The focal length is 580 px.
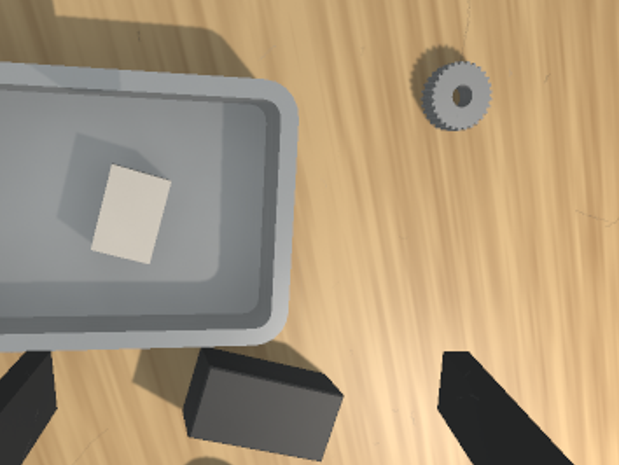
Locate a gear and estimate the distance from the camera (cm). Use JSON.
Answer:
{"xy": [469, 97], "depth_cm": 26.8}

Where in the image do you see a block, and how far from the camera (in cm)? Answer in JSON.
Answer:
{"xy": [130, 214], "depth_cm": 21.9}

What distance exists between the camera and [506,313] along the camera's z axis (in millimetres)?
299

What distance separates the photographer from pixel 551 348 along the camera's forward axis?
0.310 meters

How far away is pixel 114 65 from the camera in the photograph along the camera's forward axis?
22.9 centimetres

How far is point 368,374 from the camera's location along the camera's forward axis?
281 mm

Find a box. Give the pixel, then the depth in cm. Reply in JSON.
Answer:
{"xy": [261, 404], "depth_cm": 23.6}

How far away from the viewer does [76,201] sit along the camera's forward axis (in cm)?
22.7

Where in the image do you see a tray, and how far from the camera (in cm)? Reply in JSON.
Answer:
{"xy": [44, 193], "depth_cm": 22.3}

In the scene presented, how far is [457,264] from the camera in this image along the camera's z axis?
28.7 cm

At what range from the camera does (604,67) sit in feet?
0.969
